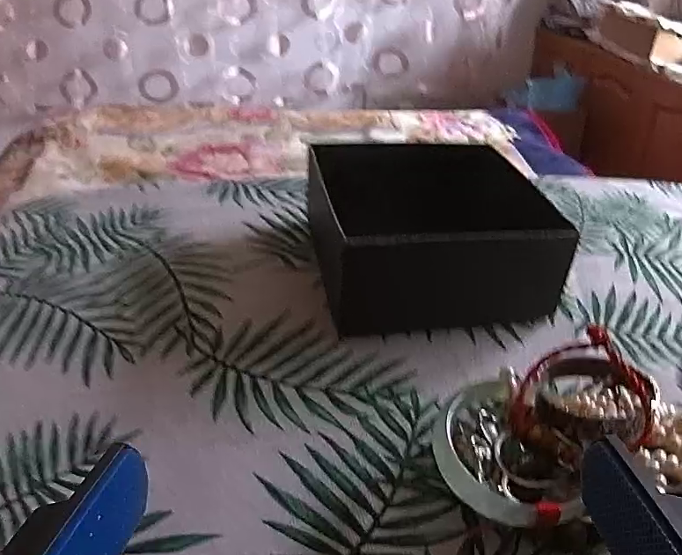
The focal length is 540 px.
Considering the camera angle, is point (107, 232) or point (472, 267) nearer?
point (472, 267)

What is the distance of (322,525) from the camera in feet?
0.608

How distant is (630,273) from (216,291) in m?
0.273

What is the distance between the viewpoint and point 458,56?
6.884ft

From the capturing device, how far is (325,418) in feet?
0.754

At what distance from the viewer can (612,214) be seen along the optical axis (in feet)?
1.356

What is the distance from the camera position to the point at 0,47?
1694 millimetres

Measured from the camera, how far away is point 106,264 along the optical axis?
0.318 meters

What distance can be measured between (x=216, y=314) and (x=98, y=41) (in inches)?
78.30

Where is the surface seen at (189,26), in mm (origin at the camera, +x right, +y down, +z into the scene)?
(-585, -957, 1863)

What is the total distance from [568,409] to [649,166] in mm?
1716

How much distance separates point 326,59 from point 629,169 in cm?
123.1

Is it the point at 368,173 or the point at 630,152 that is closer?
the point at 368,173

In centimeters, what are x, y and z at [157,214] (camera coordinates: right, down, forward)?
(-13.2, -4.5, 37.3)

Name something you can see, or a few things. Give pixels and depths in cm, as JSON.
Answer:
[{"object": "bed", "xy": [224, 397], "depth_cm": 23.6}]

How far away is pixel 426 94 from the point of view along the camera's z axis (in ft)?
7.155

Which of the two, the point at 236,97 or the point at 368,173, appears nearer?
the point at 368,173

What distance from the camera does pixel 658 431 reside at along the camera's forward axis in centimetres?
19.2
